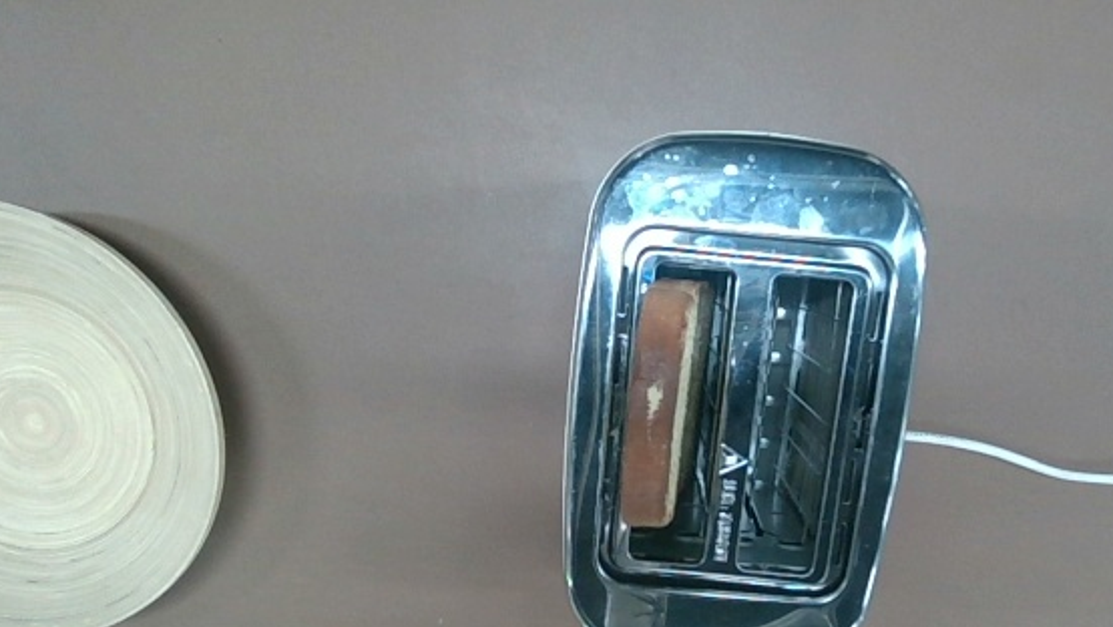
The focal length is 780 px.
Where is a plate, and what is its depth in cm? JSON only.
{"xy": [67, 439], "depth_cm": 54.4}
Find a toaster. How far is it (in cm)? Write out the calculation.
Location: (740, 205)
Endpoints: (570, 381), (905, 420)
Size in the image = √((905 - 570)² + (420 - 381)²) = 337 px
Physical size ≈ 15.4 cm
Depth = focal length · physical size / size in the image = 780 · 15.4 / 337 = 35.6 cm
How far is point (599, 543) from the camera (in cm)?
37.0
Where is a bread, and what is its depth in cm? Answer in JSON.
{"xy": [668, 406], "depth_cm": 30.7}
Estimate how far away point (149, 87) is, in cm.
50.6
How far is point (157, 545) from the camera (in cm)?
53.7
